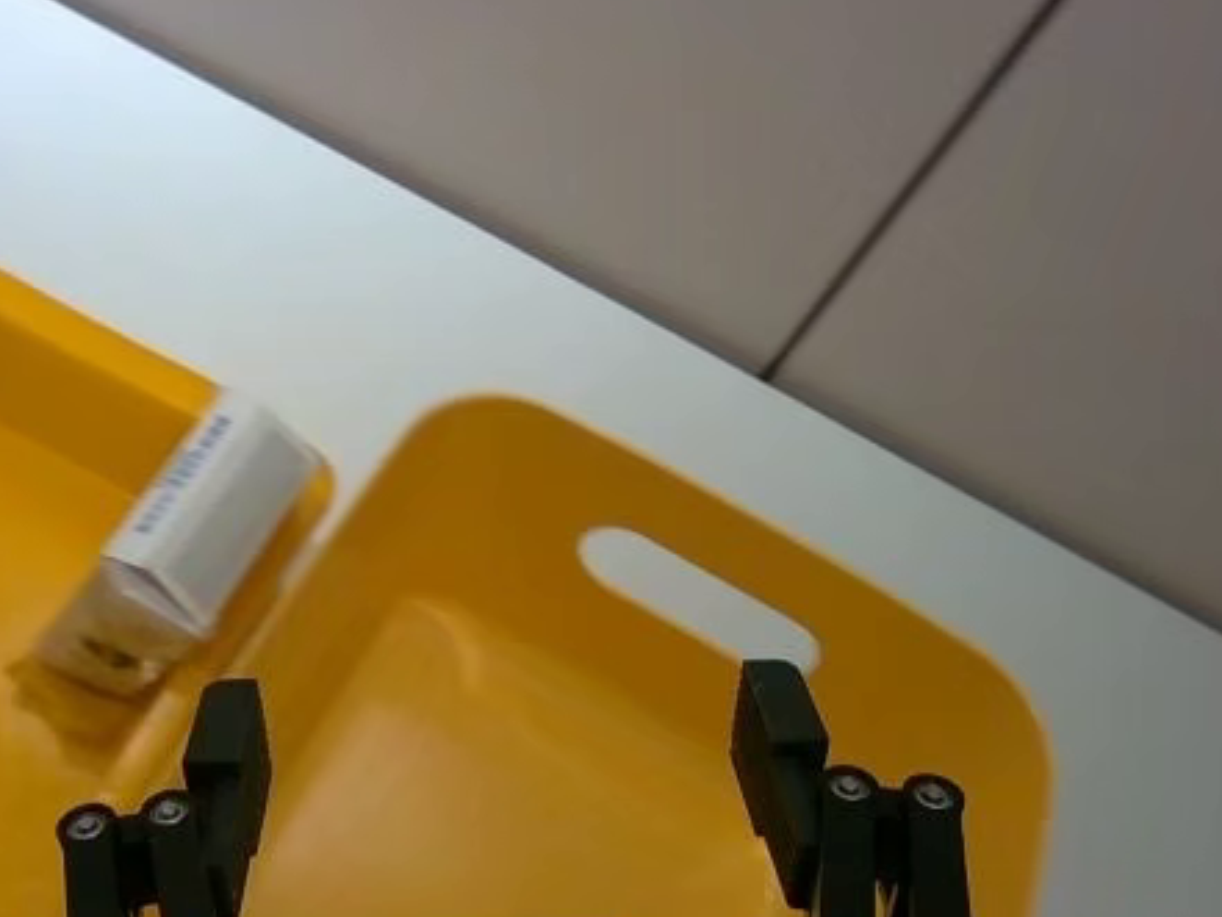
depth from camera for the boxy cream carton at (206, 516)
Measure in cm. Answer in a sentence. Looking through the camera, the boxy cream carton at (206, 516) is about 27.3 centimeters away.
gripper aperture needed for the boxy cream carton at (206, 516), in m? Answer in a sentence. Measured across, the boxy cream carton at (206, 516) comes to 0.032 meters.
